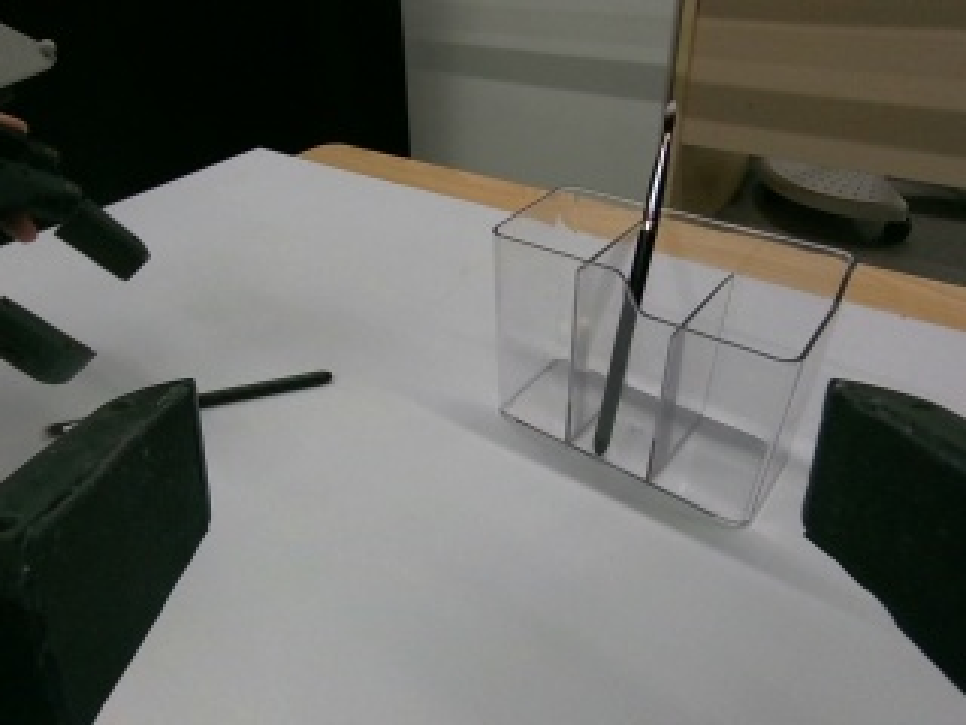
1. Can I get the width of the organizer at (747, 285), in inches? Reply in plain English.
For the organizer at (747, 285), the width is 5.0in.
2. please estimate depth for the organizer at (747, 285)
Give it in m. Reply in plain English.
The camera is separated from the organizer at (747, 285) by 0.269m.
